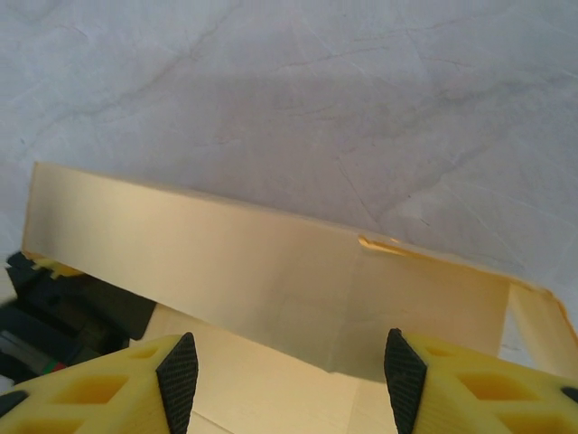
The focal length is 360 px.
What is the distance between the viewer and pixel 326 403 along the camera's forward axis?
19.9 centimetres

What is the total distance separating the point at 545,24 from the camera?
6.44 inches

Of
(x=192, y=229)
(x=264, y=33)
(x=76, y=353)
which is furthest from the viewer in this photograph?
(x=264, y=33)

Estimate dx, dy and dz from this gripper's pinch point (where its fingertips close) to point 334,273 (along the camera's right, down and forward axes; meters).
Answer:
(0.013, -0.019, 0.009)

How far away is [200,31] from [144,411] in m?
0.252

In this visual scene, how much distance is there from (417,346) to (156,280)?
3.43 inches

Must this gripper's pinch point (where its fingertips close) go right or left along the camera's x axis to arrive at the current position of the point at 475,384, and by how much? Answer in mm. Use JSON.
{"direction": "right", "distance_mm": 36}

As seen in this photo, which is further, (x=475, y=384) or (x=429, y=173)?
(x=429, y=173)

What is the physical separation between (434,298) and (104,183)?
122 mm

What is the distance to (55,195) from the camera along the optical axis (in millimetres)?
145

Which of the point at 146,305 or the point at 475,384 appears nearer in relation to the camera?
the point at 475,384

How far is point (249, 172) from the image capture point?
0.750ft

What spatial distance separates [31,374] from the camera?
5.54 inches

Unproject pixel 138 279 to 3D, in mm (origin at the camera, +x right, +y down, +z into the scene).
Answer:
(-52, 22, 127)

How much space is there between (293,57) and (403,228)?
123 millimetres

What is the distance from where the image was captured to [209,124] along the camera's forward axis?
0.243 m

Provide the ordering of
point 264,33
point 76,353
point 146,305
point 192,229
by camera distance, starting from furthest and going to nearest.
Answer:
point 264,33 > point 146,305 > point 76,353 > point 192,229

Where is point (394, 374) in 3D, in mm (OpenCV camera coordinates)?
(26, 38, 85)

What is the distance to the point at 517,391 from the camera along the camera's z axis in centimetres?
6.3

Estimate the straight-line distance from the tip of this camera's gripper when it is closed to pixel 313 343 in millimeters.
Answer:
11

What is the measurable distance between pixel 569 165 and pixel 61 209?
0.220m

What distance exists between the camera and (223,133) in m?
0.238

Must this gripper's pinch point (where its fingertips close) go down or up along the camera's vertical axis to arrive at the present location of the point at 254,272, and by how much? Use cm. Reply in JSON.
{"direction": "up", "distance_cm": 1.9}

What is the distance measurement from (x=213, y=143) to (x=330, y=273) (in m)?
0.166

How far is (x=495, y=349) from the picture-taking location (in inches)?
3.92

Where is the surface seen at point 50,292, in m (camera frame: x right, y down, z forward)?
(-0.106, 0.034, 0.159)

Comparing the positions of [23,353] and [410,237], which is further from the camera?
[410,237]
